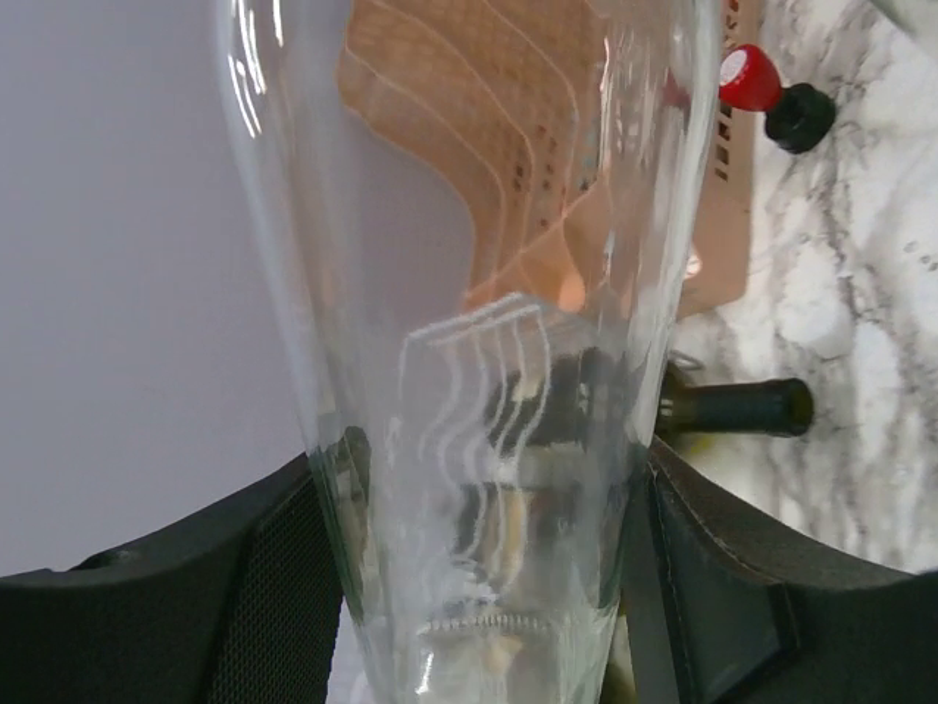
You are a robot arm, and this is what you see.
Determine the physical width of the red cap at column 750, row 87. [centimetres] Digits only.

3.6

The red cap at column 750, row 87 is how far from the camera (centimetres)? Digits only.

38.5

